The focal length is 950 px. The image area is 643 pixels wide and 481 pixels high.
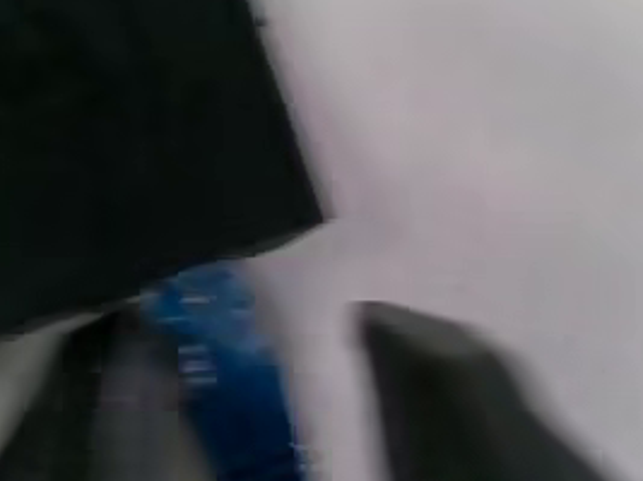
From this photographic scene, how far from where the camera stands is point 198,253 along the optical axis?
93mm

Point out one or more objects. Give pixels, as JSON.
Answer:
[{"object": "blue Ethernet cable", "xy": [242, 407]}]

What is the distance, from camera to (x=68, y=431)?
72 millimetres

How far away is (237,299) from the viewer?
10.0 centimetres

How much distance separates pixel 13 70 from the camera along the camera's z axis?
0.298 ft

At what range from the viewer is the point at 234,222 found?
95 mm

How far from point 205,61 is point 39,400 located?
1.51 inches

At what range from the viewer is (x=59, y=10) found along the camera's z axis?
3.68 inches

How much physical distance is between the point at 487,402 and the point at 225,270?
1.32 inches

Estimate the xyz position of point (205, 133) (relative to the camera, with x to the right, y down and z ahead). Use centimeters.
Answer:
(-1.2, -1.1, 9.6)

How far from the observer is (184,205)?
94 millimetres

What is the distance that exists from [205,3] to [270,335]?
1.47 inches

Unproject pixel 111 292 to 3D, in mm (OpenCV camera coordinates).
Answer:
(-20, 5, 90)

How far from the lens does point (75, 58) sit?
9.3cm
